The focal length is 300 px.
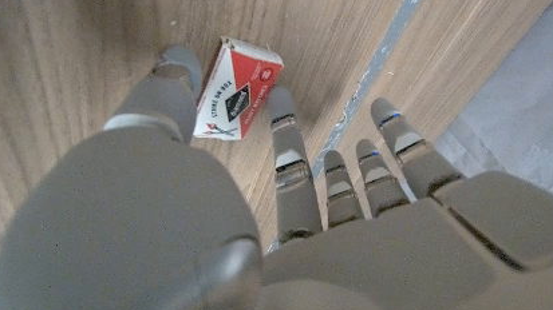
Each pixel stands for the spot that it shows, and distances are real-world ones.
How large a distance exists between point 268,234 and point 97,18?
265mm

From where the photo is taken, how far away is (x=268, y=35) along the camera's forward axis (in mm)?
163

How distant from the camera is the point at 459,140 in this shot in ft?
1.40

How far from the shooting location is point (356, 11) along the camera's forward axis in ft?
0.60

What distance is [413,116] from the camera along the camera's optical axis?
13.50 inches

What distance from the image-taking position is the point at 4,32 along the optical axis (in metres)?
0.11

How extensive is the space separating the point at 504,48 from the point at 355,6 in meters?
0.29

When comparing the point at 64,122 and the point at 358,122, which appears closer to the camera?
the point at 64,122

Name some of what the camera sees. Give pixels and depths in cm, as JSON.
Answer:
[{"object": "matchbox", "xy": [237, 90], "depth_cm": 16.1}]

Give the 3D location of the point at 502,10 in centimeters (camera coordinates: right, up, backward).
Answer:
(22.7, 13.4, -27.7)

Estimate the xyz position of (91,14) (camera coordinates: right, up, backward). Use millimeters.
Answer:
(-69, 49, -118)

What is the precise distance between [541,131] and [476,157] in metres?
0.08

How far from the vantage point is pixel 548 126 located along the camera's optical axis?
0.33m

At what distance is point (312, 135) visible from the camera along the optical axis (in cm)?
25.7

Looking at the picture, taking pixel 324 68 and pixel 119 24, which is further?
pixel 324 68

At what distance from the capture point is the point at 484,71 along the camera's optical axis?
360 mm

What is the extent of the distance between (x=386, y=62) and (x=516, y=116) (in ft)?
0.83

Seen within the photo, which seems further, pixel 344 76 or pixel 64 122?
pixel 344 76
